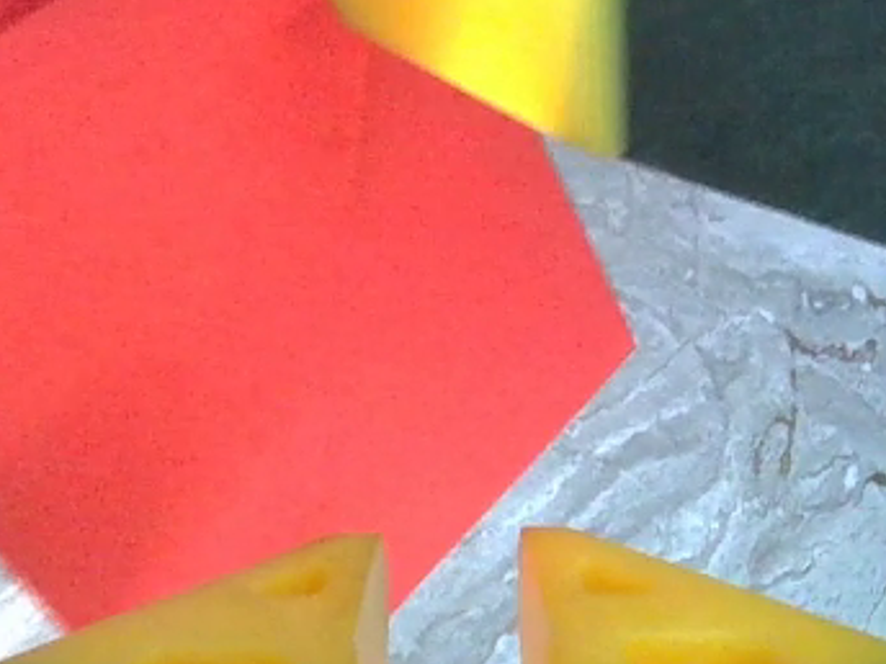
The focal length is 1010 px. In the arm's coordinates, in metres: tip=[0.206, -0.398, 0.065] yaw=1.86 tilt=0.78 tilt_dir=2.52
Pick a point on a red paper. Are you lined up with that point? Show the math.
Red paper: pixel (199, 292)
Where the gripper would land, going straight down: (236, 483)
Error right in the image ≈ -0.005 m
Error up in the image ≈ 0.025 m
Image right, in the arm's axes = (cos(yaw), sin(yaw)) = (cos(1.86), sin(1.86)) = (-0.285, 0.958)
Image up, in the arm's axes = (-sin(yaw), cos(yaw)) = (-0.958, -0.285)
Move = error right × image right + error up × image up = -0.005 × (-0.285, 0.958) + 0.025 × (-0.958, -0.285) = (-0.023, -0.012) m
New position = tip + move = (0.206, -0.398) + (-0.023, -0.012) = (0.183, -0.410) m
Length of the move = √((-0.023)² + (-0.012)²) = 0.026 m
Lined up (within 0.02 m)? 0.026 ≥ 0.02, so no
